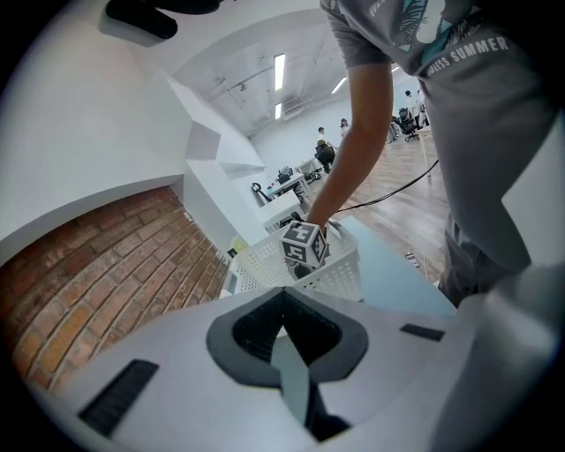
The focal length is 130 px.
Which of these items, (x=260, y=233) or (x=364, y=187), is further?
(x=364, y=187)

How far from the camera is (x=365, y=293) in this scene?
329mm

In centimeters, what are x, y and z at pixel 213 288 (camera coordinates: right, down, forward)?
(-37.2, 33.8, 62.6)

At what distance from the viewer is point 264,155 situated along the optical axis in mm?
4474

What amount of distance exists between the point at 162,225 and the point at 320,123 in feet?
17.299

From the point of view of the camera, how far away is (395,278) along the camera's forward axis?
0.307 m

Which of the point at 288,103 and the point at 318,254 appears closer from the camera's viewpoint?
the point at 318,254

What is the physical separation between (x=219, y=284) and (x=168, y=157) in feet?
2.512

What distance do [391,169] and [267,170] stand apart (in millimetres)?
3806

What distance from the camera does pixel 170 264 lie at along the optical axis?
0.472 metres

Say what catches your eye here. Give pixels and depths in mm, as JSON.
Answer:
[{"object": "basket", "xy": [341, 273], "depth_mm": 253}]

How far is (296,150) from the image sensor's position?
4.318 m

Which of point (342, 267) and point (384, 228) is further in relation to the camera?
point (384, 228)

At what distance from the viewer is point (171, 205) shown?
0.613 m

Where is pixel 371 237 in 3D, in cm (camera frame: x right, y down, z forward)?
(35.9, 5.2, 48.4)

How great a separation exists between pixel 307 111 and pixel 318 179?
8.274 ft

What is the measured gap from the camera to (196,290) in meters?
0.528

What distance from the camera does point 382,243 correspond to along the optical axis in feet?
1.415
